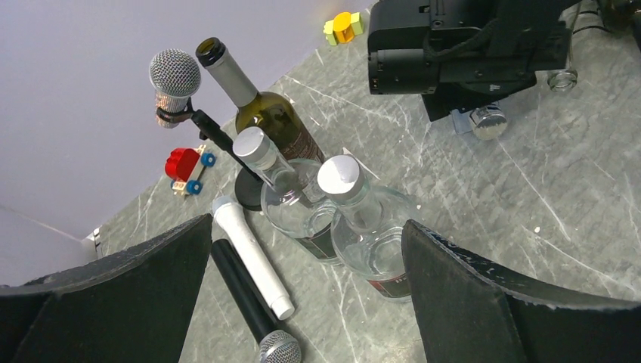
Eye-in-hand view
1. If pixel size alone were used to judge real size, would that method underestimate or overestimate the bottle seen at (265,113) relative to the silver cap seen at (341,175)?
underestimate
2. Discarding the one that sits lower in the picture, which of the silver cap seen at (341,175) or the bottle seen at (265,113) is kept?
the bottle
